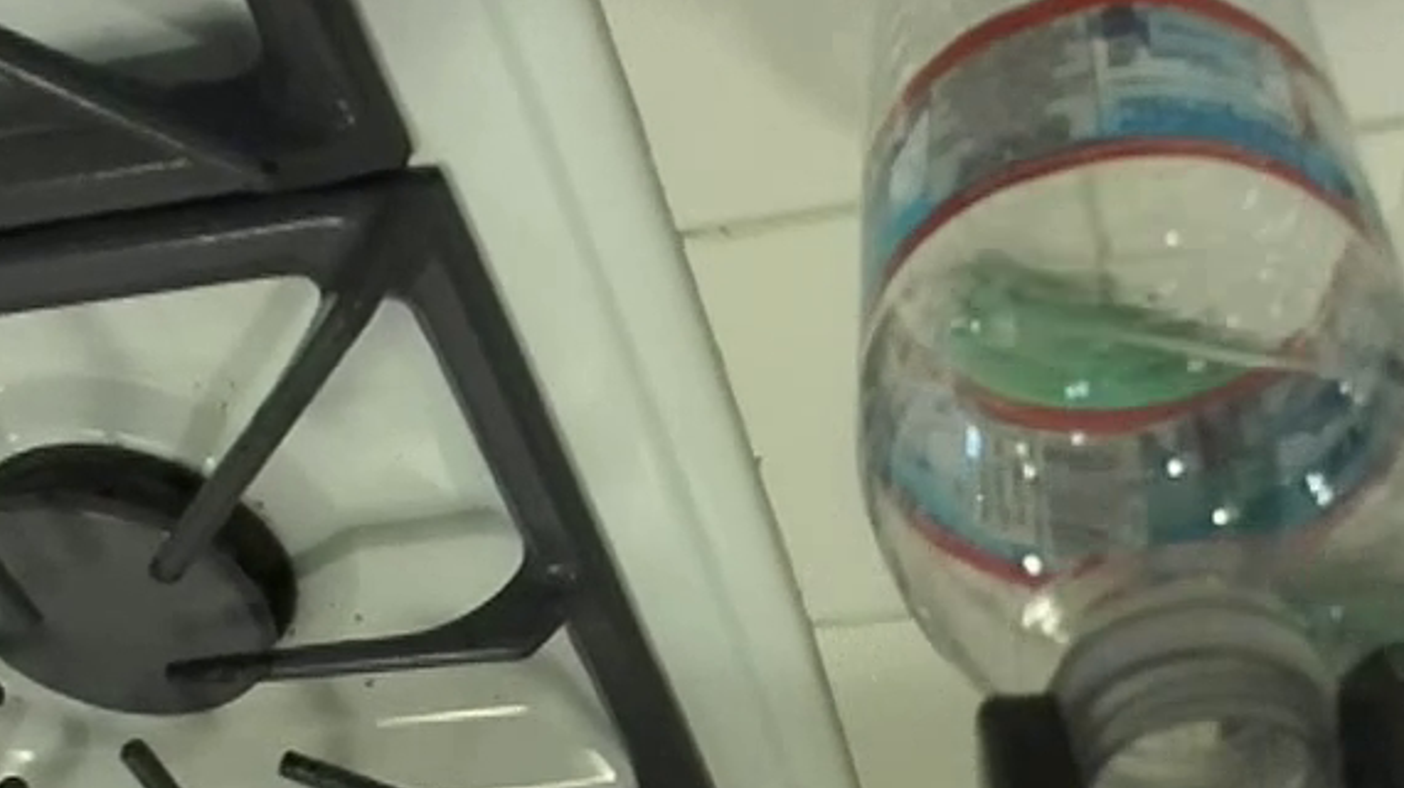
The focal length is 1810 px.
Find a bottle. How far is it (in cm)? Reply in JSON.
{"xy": [1151, 414], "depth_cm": 18.4}
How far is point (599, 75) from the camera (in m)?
0.339
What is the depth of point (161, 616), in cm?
45.3
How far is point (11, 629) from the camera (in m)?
0.461
